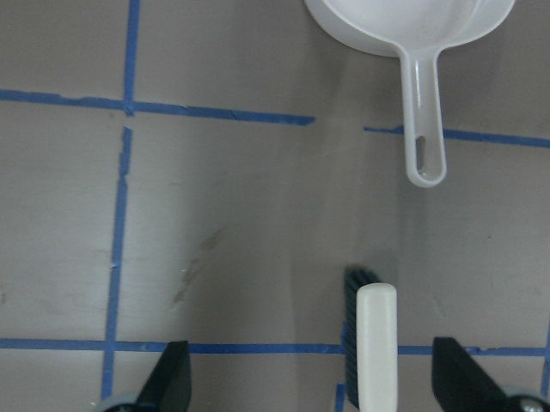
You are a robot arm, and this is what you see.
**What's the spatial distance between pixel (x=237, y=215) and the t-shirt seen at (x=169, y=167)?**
No t-shirt visible.

**What's the range from the camera to the brush handle seen at (x=376, y=342)?**
37.2 centimetres.

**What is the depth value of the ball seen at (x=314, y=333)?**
Ball not visible.

